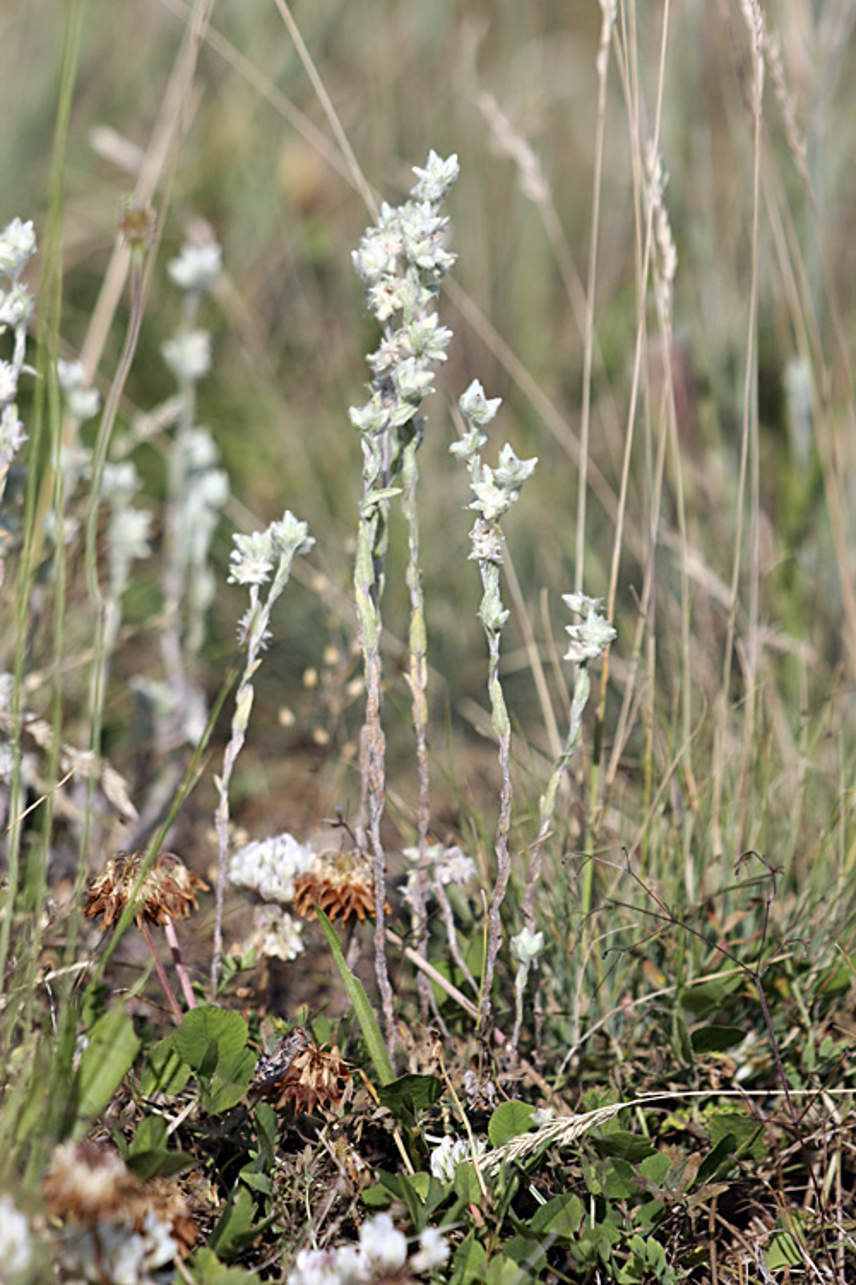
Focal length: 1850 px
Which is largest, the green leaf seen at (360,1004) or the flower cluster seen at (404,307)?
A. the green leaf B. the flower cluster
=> B
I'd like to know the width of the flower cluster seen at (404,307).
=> 1.3 cm
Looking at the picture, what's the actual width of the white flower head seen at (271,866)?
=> 1.4 cm
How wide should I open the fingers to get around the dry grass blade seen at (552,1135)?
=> 0.3 cm
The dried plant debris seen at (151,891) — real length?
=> 1.8 cm
